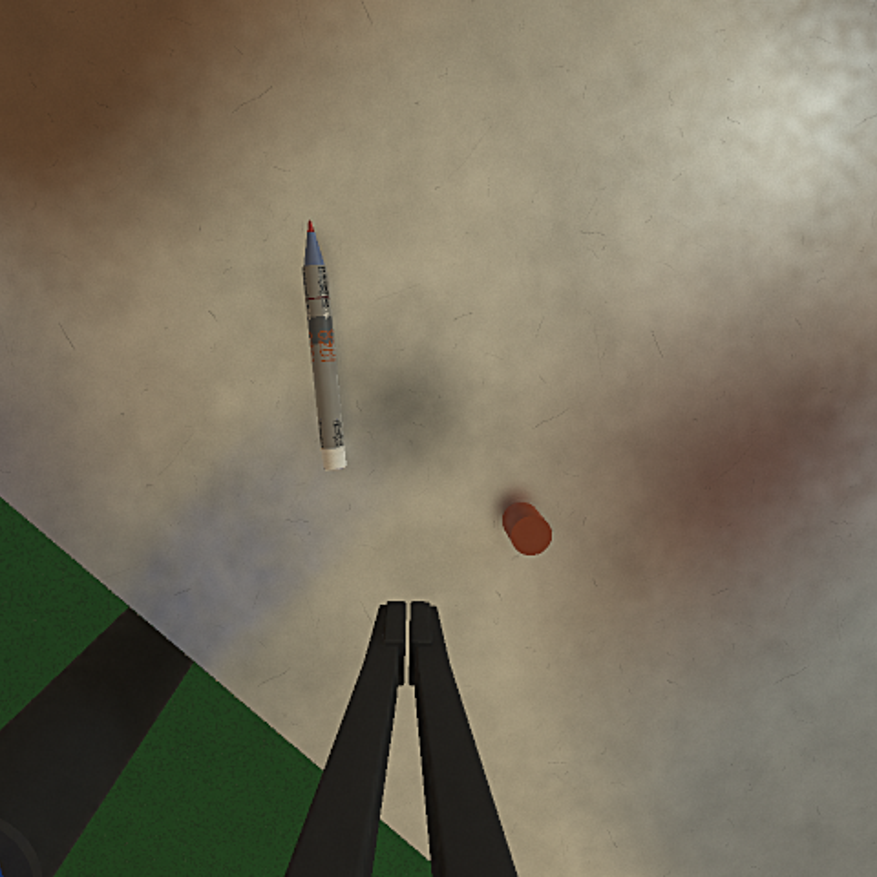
**Which direction, left or right, aligns the end effector with the cylinder? Format: JSON**
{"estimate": "right"}

**Where do I need to move, side to side and up and down, to be pointing at the marker in inches? Format: JSON Use signs: + is right and down.**
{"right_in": -1.8, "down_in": -2.9}

**wrist cam: the spot at pixel x=280, y=665 above or below the jaws' center line, how far
Answer in inches. Format: JSON Use signs: + is down.**
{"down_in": 4.2}

